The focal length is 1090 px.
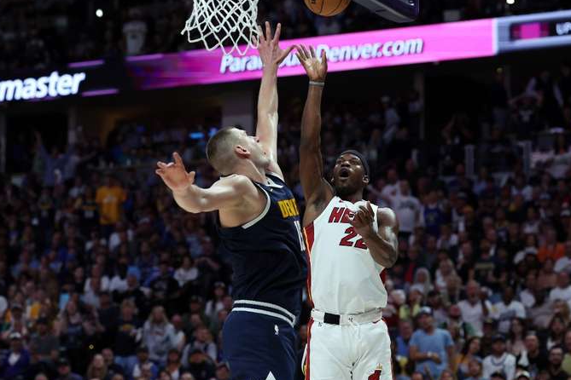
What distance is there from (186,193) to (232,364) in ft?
3.32

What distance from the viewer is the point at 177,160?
196 inches

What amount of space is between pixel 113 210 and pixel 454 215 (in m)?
6.21

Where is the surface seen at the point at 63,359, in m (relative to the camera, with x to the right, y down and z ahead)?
(-2.86, 2.18, 14.03)

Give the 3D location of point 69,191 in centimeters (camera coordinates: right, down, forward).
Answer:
(-396, 2, 1995)

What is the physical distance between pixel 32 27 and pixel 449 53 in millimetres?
10260

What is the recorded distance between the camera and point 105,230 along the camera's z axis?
18.1m

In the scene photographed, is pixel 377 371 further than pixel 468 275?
No

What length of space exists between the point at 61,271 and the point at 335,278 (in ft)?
38.5

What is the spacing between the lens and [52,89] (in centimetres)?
2163

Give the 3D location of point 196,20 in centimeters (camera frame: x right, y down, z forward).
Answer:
(-56, -106, 681)

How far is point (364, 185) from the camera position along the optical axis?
241 inches

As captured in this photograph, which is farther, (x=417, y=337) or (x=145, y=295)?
(x=145, y=295)

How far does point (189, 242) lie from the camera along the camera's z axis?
16.7 metres

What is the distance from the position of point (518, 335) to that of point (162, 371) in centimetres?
408

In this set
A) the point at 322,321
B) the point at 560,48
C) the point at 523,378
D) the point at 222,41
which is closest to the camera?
the point at 322,321

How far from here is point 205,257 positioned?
1542 cm

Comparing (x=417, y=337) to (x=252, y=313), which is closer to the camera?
(x=252, y=313)

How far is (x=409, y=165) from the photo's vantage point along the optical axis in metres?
16.6

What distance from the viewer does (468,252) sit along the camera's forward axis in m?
13.6

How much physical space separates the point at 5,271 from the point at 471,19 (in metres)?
8.65

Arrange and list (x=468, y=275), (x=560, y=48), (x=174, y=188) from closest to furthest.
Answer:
(x=174, y=188) → (x=468, y=275) → (x=560, y=48)

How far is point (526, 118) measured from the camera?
691 inches
